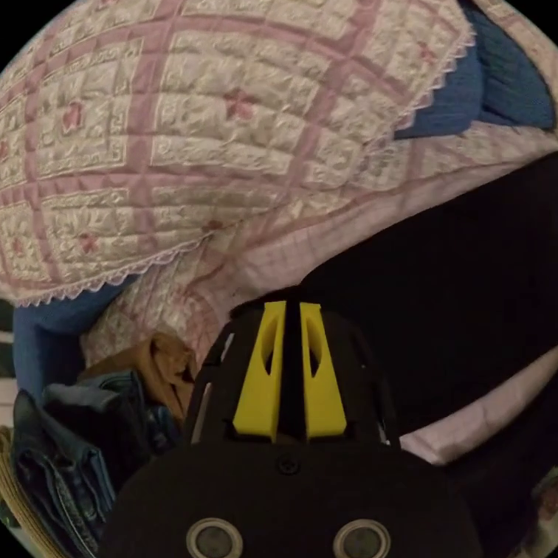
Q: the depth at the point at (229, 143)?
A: 0.272 meters.
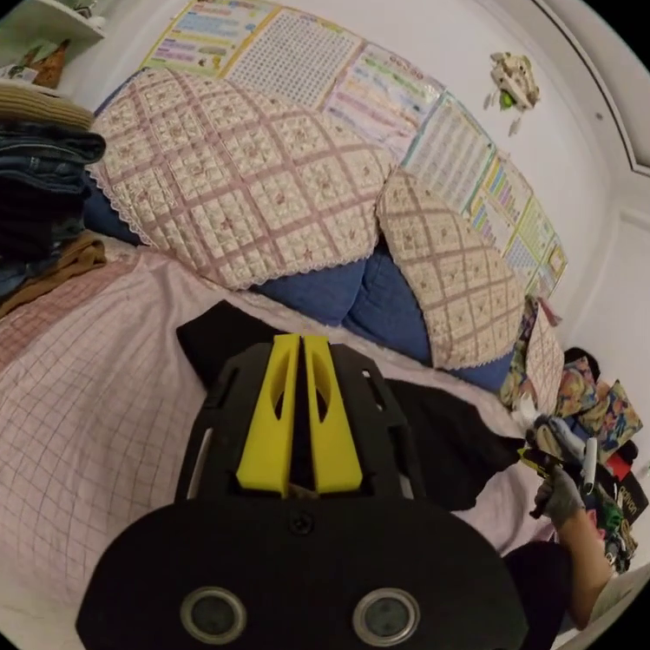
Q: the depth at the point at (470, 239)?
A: 1.317 meters.
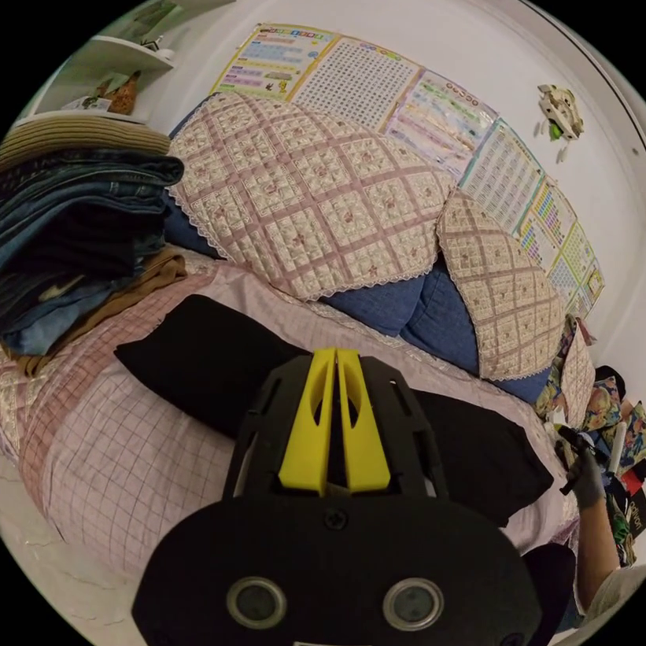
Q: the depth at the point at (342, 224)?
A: 0.901 meters.
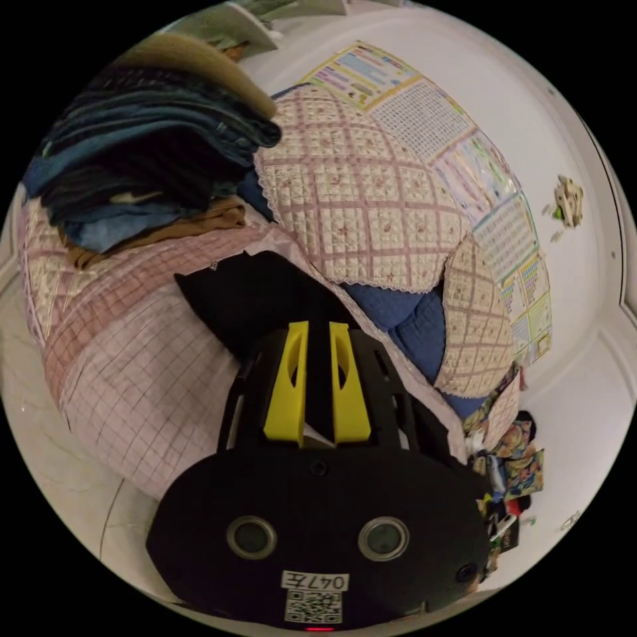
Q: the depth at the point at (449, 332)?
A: 1.092 meters.
